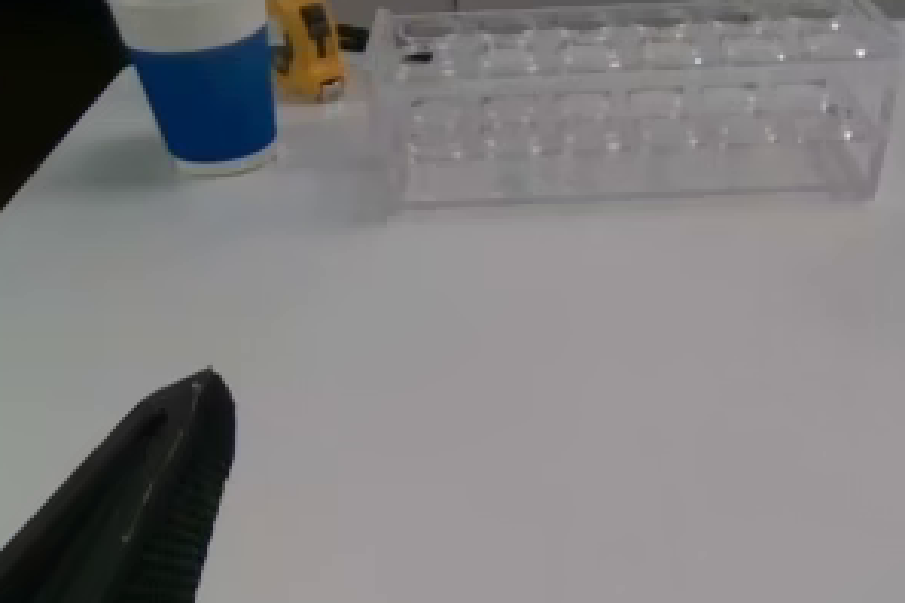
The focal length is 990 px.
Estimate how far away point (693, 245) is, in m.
0.435
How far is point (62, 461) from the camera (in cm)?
34.5
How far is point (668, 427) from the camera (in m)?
0.342
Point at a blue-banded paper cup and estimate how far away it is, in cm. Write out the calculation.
Position in the image: (190, 25)
Edges: (145, 88), (267, 47)
Span in the image = sqrt((267 - 145)^2 + (88 - 47)^2) = 129 px
True span: about 6.3 cm
Distance from the camera = focal length * true span / span in the image = 990 * 6.3 / 129 = 48.3 cm
